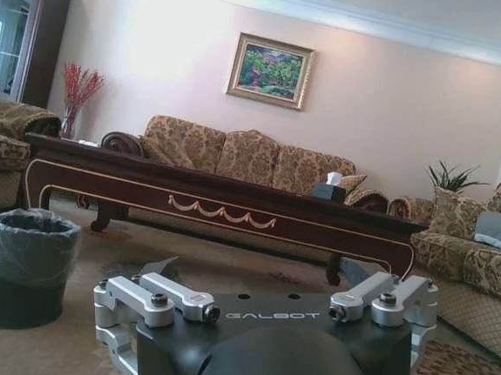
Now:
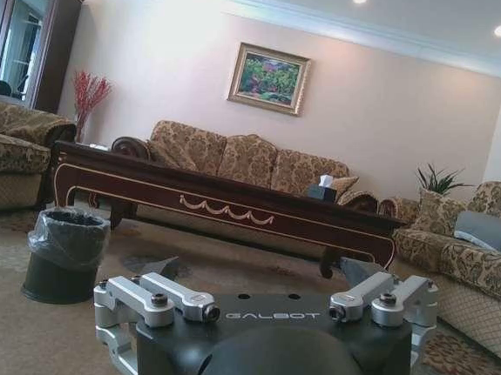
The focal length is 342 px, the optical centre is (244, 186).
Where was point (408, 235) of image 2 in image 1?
[424, 238]
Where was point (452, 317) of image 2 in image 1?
[479, 333]
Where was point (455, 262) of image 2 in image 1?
[482, 270]
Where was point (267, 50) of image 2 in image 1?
[269, 40]
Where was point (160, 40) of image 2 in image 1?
[156, 31]
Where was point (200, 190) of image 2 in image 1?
[193, 189]
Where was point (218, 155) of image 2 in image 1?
[216, 152]
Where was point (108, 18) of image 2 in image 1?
[100, 8]
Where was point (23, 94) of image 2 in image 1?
[11, 88]
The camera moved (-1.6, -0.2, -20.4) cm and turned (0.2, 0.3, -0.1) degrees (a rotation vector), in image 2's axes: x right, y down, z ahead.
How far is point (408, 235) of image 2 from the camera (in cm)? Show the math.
Same point in image 1: (424, 238)
Lens distortion: small
With the camera's turn undone = (424, 238) rotated by (-0.2, -0.3, 0.1) degrees = (422, 239)
Disparity in x = 422 - 408 = 14 px
Pixels from centre = 422 - 244 = 178 px
Depth = (focal length × move right - pixels from centre × move ahead) / disparity = (342 × (-1.6) - 178 × (-20.4)) / 14 = (-547.2 - (-3631.2)) / 14 = 3084 / 14 = 220.3 cm
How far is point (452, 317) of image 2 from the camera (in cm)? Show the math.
Same point in image 1: (479, 333)
Lens distortion: small
With the camera's turn undone = (479, 333) rotated by (-0.2, -0.3, 0.1) degrees = (476, 334)
Disparity in x = 476 - 452 = 24 px
Pixels from centre = 476 - 244 = 232 px
Depth = (focal length × move right - pixels from centre × move ahead) / disparity = (342 × (-1.6) - 232 × (-20.4)) / 24 = (-547.2 - (-4732.8)) / 24 = 4185.6 / 24 = 174.4 cm
